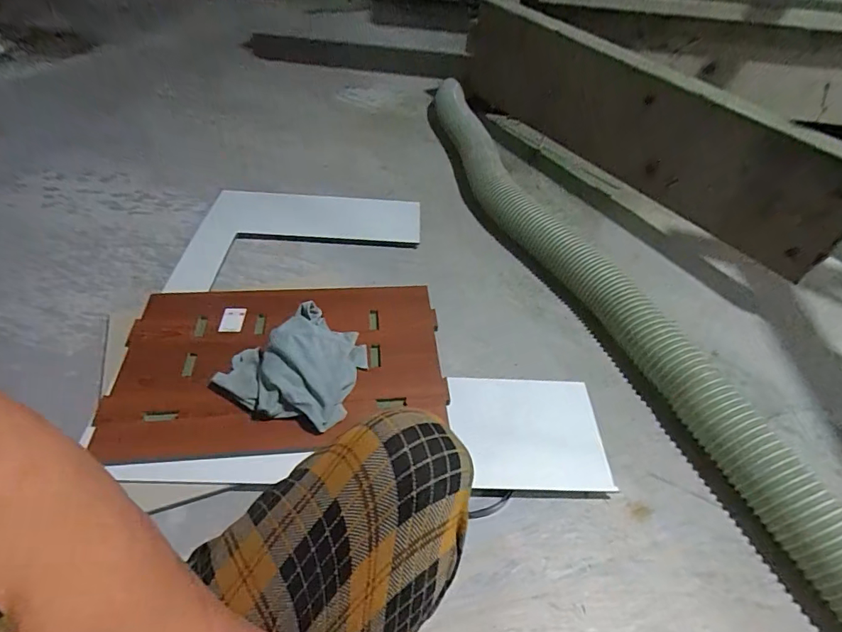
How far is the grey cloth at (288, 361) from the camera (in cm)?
77.0
